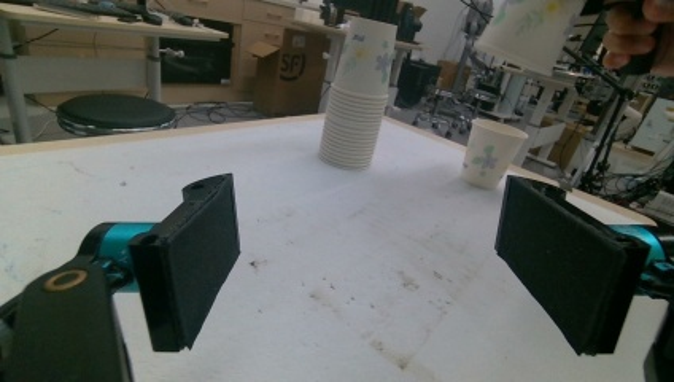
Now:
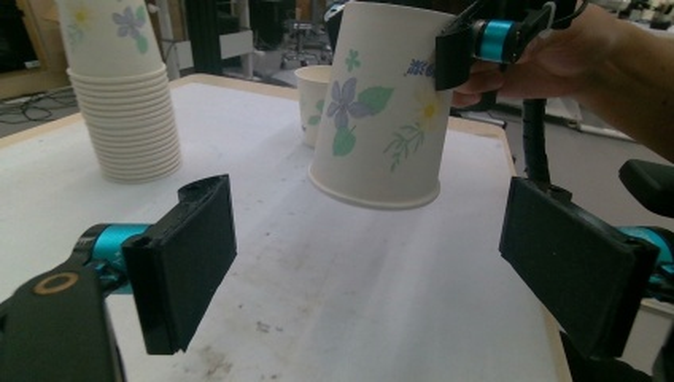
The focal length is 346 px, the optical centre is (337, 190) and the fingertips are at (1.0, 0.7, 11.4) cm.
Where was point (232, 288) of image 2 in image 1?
[414, 248]
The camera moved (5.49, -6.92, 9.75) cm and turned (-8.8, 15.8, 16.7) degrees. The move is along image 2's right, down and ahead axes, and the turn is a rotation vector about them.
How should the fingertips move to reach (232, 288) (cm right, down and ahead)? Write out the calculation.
In image 1: (414, 248)
Lens distortion: small
Without the rotation = (414, 248) rotated by (8.8, -15.8, -16.7) degrees = (323, 184)
Parallax in y = 184 - 288 = -104 px
Pixels from centre = 184 - 190 = -6 px
Depth = (focal length × move down - pixels from centre × move ahead) / parallax = (346 × (-6.92) - (-6) × 9.75) / (-104) = (-2394.32 - (-58.5)) / (-104) = -2335.82 / (-104) = 22.5 cm
Right of the camera = (x - centre x) × depth / focal length = (232 - 337) × 22.5 / 346 = -6.8 cm
Down from the camera = (y - centre y) × depth / focal length = (288 - 190) × 22.5 / 346 = 6.4 cm
From the fingertips = (right, down, depth) - fingertips = (-6.8, 6.4, 22.5) - (1.0, 0.7, 11.4) = (-7.8, 5.7, 11.1) cm
Would the fingertips close on that exact spot? no
